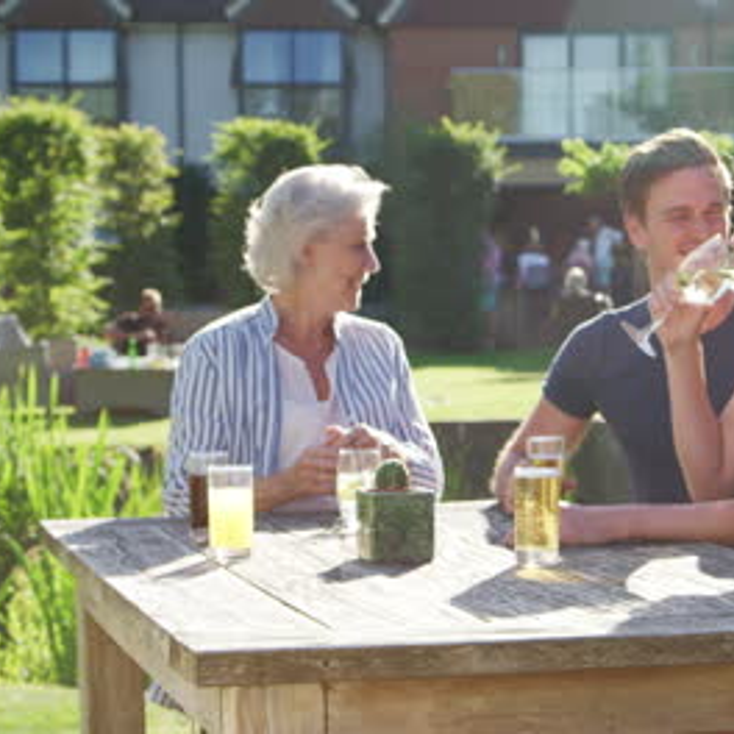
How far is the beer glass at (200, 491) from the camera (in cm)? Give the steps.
Edges: (217, 451), (194, 543)
Real size ≈ 18.1 cm
Size in the image = sqrt((217 - 194)^2 + (543 - 451)^2) = 95 px
Focal length ≈ 2140 px
Depth = focal length * real size / size in the image = 2140 * 18.1 / 95 = 407.7 cm
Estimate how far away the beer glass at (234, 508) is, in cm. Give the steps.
Edges: (230, 464), (231, 563)
Real size ≈ 17.5 cm
Size in the image = sqrt((231 - 230)^2 + (563 - 464)^2) = 99 px
Depth = focal length * real size / size in the image = 2140 * 17.5 / 99 = 378.3 cm
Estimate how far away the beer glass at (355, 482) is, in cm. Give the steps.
Edges: (356, 448), (352, 535)
Real size ≈ 16.8 cm
Size in the image = sqrt((356 - 352)^2 + (535 - 448)^2) = 87 px
Depth = focal length * real size / size in the image = 2140 * 16.8 / 87 = 413.2 cm
